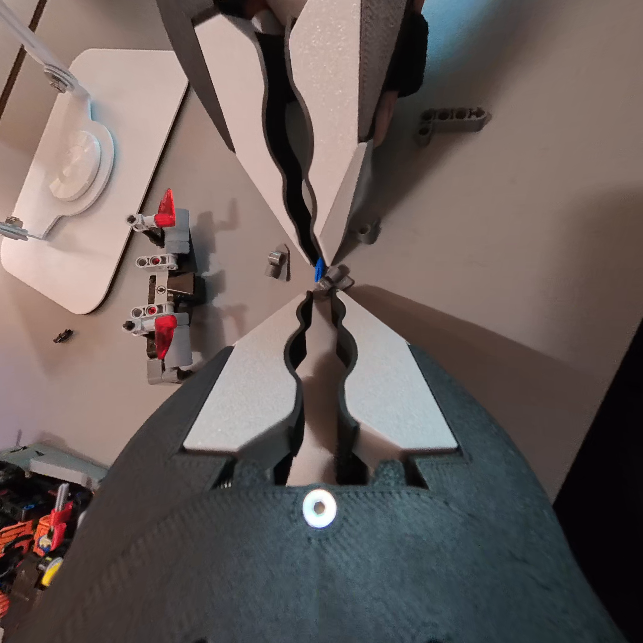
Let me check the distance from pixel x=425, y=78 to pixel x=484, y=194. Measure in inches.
3.1
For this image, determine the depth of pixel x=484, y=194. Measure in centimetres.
13.4
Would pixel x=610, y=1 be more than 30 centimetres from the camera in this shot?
Nope.
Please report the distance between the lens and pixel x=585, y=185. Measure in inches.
4.8
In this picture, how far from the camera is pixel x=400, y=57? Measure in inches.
3.9
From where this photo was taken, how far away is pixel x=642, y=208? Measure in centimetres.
11.3
